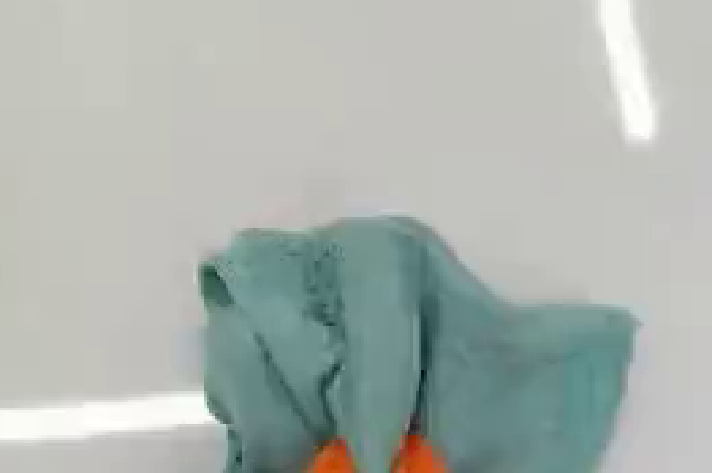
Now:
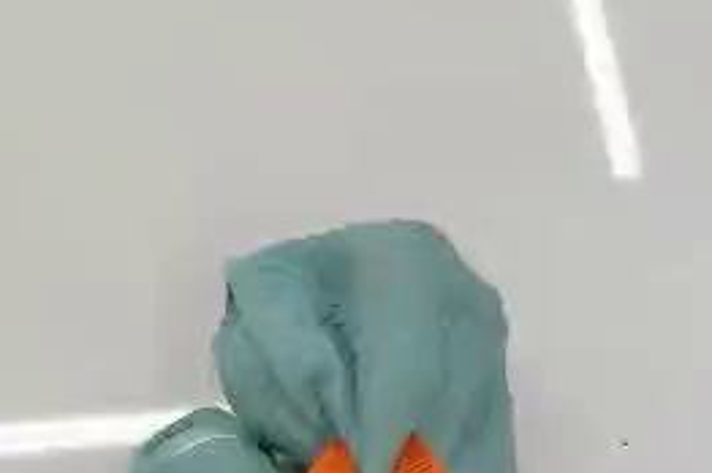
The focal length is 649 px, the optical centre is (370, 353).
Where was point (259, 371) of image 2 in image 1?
moved
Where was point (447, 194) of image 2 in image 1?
out of view
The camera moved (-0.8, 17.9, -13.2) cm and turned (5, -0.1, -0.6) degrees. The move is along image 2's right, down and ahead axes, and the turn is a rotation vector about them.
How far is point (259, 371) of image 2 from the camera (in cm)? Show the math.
Same point in image 1: it moved, so can't triangulate
Depth ~ 20.6 cm
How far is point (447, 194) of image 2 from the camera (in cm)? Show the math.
Same point in image 1: out of view, so can't triangulate
Depth ~ 32.0 cm
